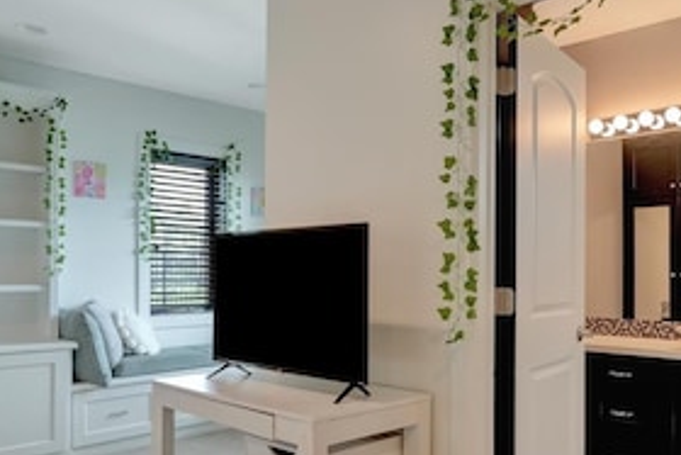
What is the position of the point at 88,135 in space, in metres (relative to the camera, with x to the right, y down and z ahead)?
(-1.82, -0.68, 5.38)

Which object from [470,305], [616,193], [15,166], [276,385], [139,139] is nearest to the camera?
[470,305]

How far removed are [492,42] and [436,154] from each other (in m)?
0.42

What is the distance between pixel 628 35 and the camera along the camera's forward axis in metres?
3.71

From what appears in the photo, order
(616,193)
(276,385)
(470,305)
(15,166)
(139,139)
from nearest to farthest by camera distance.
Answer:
(470,305)
(276,385)
(616,193)
(15,166)
(139,139)

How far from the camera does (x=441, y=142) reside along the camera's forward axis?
7.64ft

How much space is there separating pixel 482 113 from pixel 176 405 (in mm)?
1598

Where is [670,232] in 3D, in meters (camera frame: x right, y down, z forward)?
(1.83, 0.03, 3.43)

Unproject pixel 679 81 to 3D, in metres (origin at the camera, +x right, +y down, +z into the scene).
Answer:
(1.88, -0.81, 3.46)

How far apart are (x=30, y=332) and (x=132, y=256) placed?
0.96 m

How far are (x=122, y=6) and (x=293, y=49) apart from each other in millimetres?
1474

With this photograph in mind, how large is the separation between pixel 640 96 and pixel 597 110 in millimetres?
279

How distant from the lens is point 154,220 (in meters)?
5.72

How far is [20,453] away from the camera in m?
4.37

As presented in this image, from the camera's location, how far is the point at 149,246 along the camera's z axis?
5597 millimetres

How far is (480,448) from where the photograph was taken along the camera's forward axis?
217 centimetres

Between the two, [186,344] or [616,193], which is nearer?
[616,193]

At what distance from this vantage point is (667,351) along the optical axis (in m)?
3.04

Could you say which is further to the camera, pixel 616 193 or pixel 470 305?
pixel 616 193

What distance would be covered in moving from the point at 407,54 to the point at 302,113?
617mm

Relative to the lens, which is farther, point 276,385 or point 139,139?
point 139,139

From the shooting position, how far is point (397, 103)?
8.20 ft

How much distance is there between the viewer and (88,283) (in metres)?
5.29
